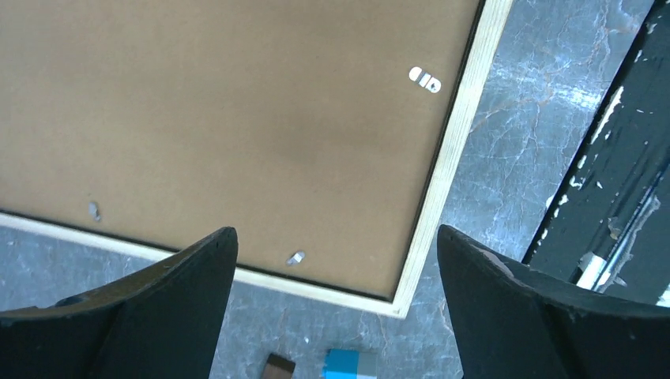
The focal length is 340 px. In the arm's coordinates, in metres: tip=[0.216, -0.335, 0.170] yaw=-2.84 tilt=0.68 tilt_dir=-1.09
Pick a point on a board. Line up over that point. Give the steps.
Board: at (203, 114)
Going straight down, the gripper lands at: (361, 175)
Error right in the picture ≈ -0.137 m
Error up in the picture ≈ 0.052 m
Picture right, in the arm's axes = (cos(yaw), sin(yaw)) = (cos(-2.84), sin(-2.84)) = (-0.955, -0.297)
Picture up, in the arm's axes = (-sin(yaw), cos(yaw)) = (0.297, -0.955)
Move = error right × picture right + error up × picture up = -0.137 × (-0.955, -0.297) + 0.052 × (0.297, -0.955) = (0.146, -0.009) m
New position = tip + move = (0.216, -0.335) + (0.146, -0.009) = (0.362, -0.344) m
Distance to move = √(0.146² + (-0.009)²) = 0.146 m
Lined up to begin with (within 0.02 m)? 0.146 ≥ 0.02, so no
